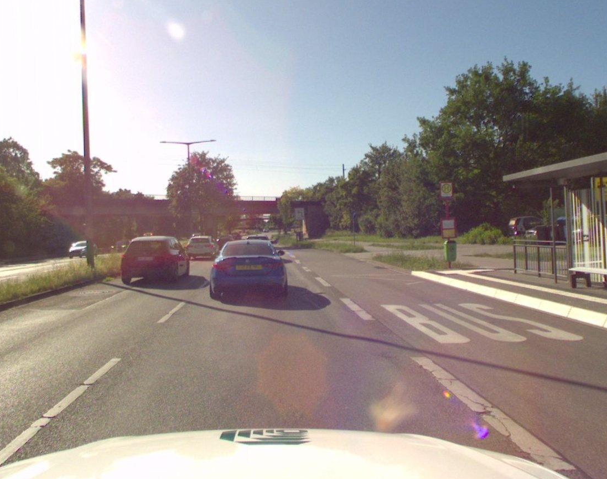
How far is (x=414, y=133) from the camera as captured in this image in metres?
43.1

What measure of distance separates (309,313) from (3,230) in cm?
4728

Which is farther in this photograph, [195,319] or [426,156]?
[426,156]

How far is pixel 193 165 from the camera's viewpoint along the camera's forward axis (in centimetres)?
6128

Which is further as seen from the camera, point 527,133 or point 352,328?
point 527,133

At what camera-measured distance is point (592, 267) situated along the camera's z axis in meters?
12.3

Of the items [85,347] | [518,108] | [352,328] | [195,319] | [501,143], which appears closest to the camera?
[85,347]

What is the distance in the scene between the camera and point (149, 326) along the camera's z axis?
9072mm

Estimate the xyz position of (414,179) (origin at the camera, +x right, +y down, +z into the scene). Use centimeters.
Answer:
(831, -455, 4190)

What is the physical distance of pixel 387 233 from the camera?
51251 mm

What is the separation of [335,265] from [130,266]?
12.2 metres

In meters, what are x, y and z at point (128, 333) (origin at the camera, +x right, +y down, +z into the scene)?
(-2.86, 1.50, 8.48)

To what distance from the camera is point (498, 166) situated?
131 feet

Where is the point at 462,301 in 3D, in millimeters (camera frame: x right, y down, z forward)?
(3434, 1337, 12172)

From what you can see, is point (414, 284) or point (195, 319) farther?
point (414, 284)

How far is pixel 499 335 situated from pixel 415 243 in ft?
114

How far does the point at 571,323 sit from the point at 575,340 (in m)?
1.64

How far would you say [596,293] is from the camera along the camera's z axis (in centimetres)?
1149

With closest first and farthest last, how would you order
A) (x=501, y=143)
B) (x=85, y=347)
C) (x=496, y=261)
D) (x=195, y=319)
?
(x=85, y=347) → (x=195, y=319) → (x=496, y=261) → (x=501, y=143)

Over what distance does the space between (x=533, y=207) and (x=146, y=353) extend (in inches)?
1429

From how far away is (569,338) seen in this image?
8.00m

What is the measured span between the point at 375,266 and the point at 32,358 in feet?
64.2

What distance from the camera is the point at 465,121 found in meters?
41.9
